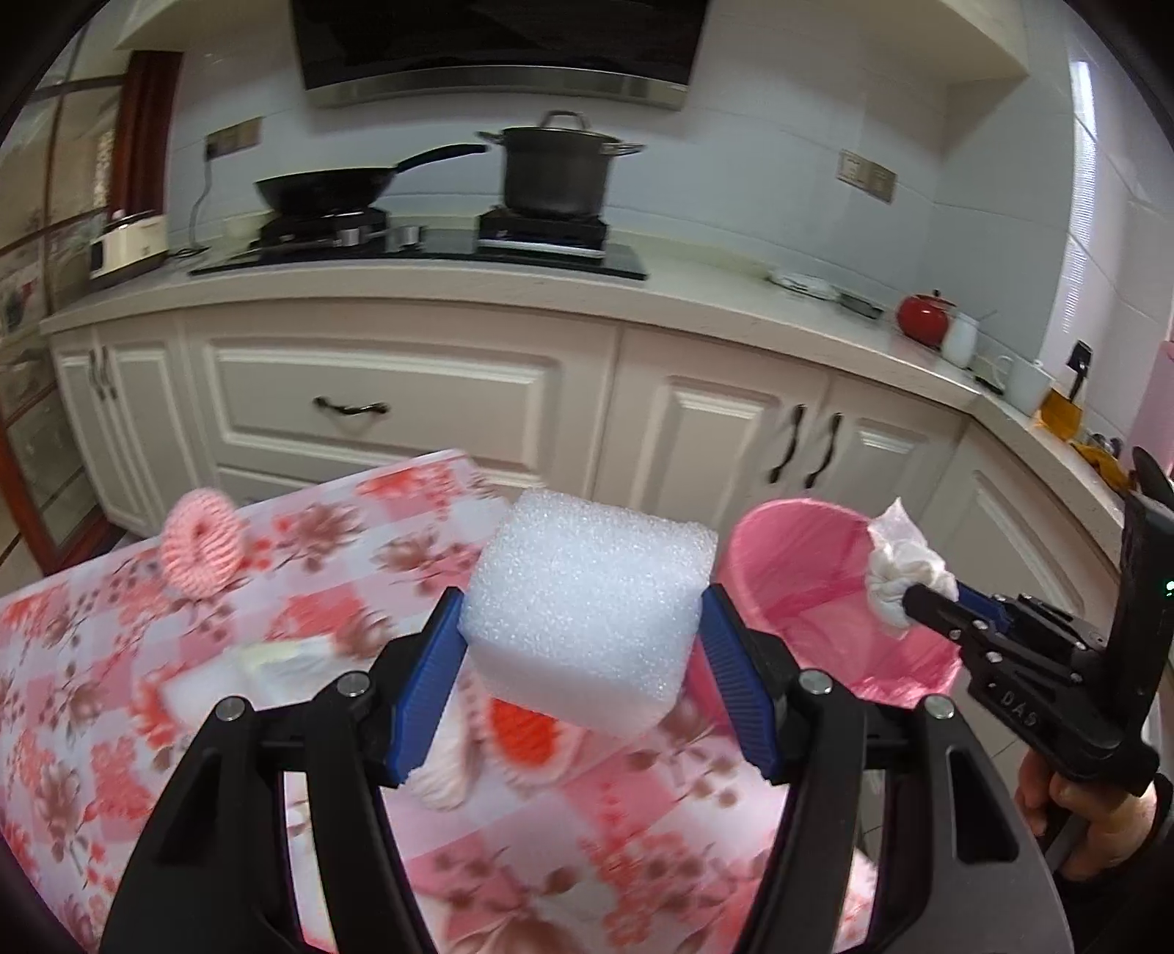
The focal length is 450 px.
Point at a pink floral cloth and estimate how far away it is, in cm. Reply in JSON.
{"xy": [646, 849], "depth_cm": 20.1}
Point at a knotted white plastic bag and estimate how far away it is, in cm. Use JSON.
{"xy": [902, 561], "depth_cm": 18.7}
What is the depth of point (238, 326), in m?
0.511
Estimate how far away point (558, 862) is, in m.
0.189
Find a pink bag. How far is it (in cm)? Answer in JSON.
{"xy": [792, 564], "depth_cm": 43.8}
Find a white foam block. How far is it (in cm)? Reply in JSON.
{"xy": [580, 614], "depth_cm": 11.5}
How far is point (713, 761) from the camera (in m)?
0.254
